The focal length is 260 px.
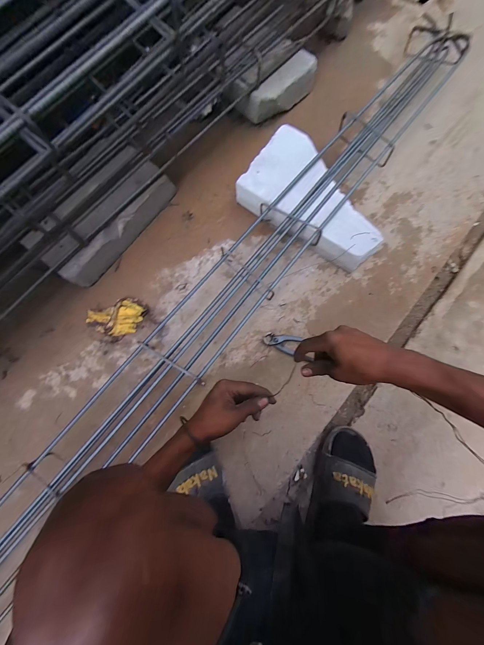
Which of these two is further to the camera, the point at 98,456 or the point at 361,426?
the point at 361,426

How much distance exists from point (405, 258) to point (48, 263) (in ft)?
2.734

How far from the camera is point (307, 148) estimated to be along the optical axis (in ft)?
2.006

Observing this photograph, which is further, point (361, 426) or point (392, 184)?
point (392, 184)

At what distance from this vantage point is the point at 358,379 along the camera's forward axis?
312 mm

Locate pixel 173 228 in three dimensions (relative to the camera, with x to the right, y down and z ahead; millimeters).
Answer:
(-175, -242, 658)

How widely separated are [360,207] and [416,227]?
0.147 meters

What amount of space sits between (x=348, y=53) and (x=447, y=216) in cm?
60.0

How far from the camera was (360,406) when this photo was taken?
0.575 m

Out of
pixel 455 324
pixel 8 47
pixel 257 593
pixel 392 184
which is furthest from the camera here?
pixel 392 184

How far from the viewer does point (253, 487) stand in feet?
1.752

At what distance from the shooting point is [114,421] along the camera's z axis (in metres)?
0.492

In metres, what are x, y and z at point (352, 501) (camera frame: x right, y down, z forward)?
(0.202, 0.326, 0.468)

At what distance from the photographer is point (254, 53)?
0.586 meters

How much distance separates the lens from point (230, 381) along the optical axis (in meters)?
0.386

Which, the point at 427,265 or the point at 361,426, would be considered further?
the point at 427,265

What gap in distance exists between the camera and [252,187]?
59.7 cm

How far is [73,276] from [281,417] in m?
0.563

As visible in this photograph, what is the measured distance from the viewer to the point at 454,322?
591mm

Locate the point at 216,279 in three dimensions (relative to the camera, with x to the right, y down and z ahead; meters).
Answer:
(-0.062, -0.106, 0.631)

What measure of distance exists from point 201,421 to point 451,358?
0.585m

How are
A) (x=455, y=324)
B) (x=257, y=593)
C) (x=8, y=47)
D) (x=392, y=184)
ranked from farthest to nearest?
(x=392, y=184)
(x=455, y=324)
(x=8, y=47)
(x=257, y=593)

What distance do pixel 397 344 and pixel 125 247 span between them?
0.696 meters
